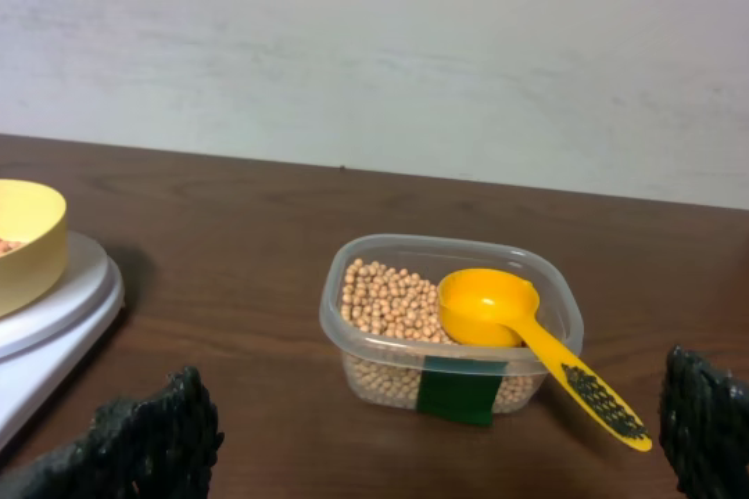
Does the yellow scoop located at column 488, row 298 lie closer than 40 centimeters to the tips of the claw?
A: No
B: Yes
B: Yes
How distant is the bowl located at column 22, row 205 from the gripper fingertips?
A: 69.5 centimeters
B: 35.4 centimeters
C: 136.6 centimeters
B: 35.4 centimeters
